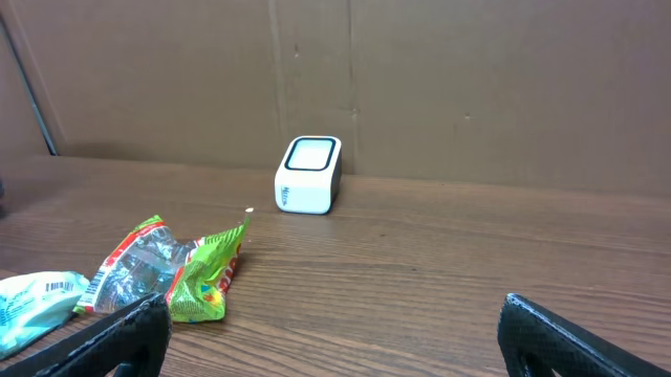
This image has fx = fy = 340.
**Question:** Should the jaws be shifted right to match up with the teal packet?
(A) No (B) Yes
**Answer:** (A) No

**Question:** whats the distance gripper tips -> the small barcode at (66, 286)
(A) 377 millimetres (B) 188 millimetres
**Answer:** (A) 377 millimetres

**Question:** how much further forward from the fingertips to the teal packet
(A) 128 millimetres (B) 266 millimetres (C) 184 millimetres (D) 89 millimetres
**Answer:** (C) 184 millimetres

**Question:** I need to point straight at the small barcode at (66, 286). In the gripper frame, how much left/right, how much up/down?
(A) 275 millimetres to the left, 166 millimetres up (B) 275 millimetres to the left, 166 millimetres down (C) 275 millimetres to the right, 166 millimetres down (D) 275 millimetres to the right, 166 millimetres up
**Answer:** (B) 275 millimetres to the left, 166 millimetres down

